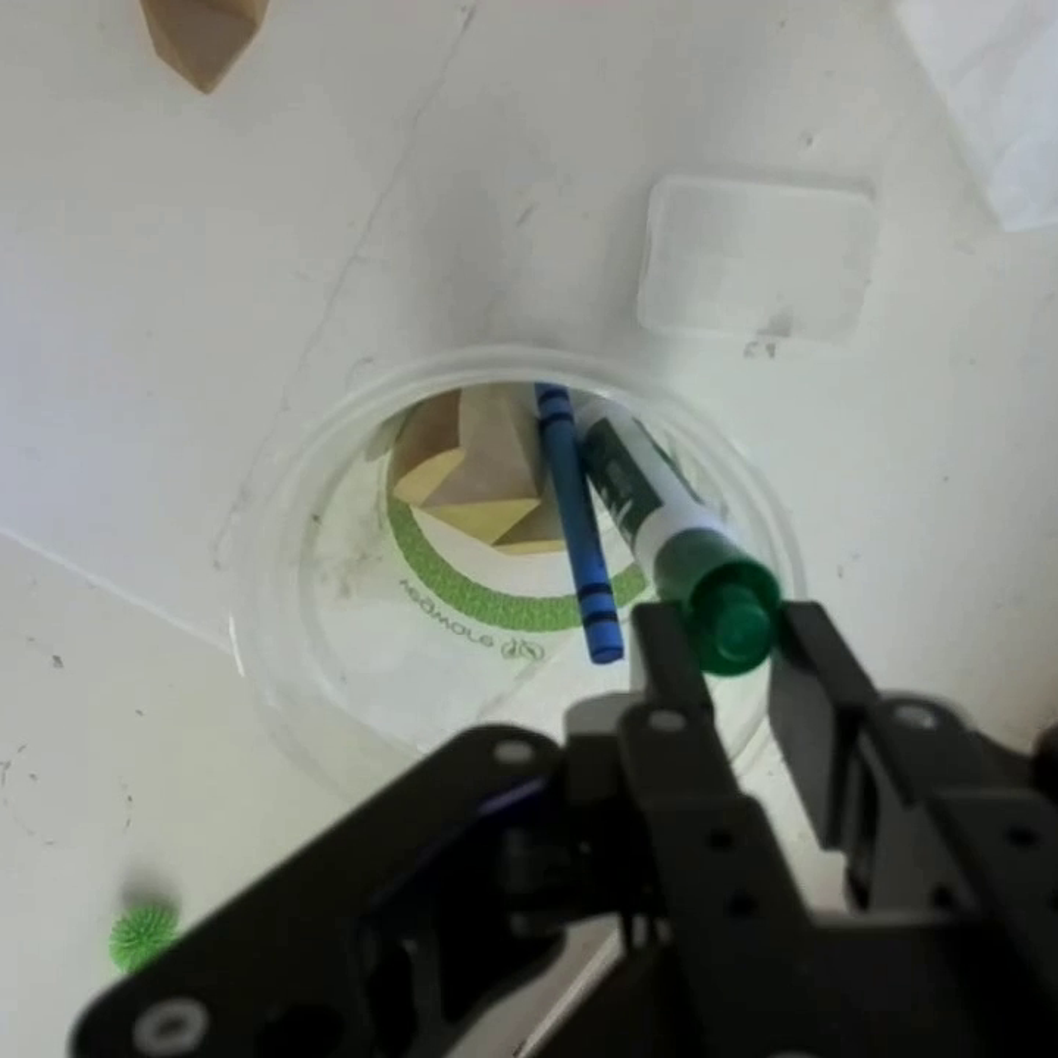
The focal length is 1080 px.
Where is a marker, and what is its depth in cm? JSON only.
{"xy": [707, 575], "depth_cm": 17.0}
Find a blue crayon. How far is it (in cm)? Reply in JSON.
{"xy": [551, 394], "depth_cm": 26.6}
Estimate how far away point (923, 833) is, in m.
0.10
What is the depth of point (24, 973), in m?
0.67
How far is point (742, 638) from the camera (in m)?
0.17
